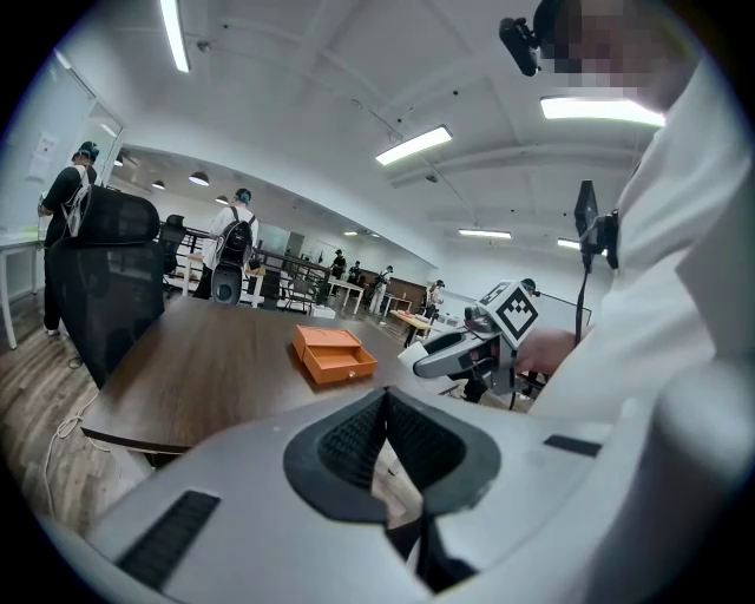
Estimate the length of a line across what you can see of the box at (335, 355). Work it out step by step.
Physical span ~ 28.1 cm
Edges: (297, 355), (371, 355)
Apparent span = 371 - 297 = 74 px
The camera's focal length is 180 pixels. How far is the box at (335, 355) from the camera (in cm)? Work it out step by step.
Distance from the camera = focal length * physical span / apparent span = 180 * 28.1 / 74 = 68.4 cm
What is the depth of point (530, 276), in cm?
370.3
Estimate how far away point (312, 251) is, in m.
4.889
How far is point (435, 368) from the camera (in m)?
0.224
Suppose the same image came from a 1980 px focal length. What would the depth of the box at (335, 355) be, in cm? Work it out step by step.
Distance from the camera = focal length * physical span / apparent span = 1980 * 28.1 / 74 = 751.9 cm
